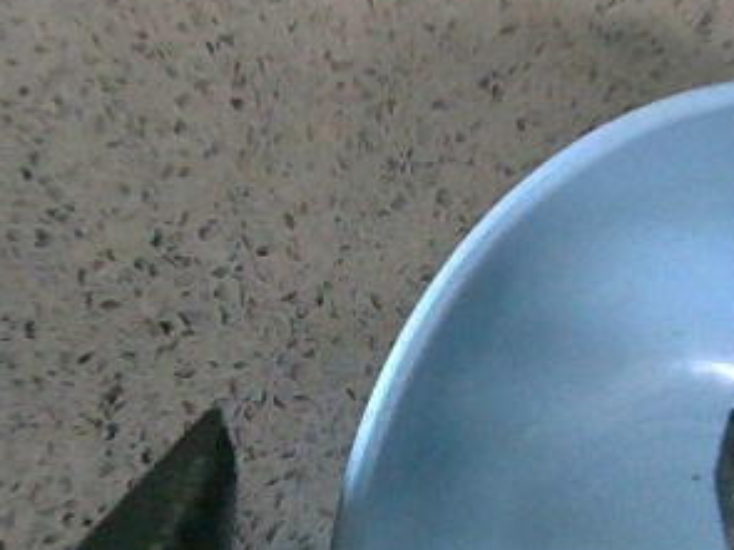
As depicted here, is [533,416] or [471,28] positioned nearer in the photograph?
[533,416]

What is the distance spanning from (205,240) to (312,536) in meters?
0.050

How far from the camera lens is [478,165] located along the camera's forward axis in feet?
0.572

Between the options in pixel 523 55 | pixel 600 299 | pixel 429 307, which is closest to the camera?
pixel 429 307

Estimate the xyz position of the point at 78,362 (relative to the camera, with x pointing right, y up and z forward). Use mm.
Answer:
(-44, -13, 153)

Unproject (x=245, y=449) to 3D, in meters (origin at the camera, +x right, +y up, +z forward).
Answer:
(-0.019, -0.027, 0.154)

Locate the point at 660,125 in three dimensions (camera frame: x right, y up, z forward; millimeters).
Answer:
(33, 17, 112)

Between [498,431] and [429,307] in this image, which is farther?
[498,431]

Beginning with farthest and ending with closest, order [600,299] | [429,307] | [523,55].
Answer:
[523,55] > [600,299] > [429,307]

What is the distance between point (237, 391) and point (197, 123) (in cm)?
4.6

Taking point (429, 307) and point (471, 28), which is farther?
point (471, 28)

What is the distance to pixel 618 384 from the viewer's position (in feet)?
0.511

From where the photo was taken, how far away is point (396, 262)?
0.167m

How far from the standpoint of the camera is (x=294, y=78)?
173 mm

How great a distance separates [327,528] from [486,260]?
0.213 ft

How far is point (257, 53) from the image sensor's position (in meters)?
0.173

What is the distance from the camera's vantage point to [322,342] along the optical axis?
16.1 centimetres

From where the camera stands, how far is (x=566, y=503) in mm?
151

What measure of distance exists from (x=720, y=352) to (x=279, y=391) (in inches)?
2.75

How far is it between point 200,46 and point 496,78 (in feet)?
0.175

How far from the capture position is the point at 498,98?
179mm

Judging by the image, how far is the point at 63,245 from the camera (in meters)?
0.158

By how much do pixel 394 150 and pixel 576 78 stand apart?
0.038 m
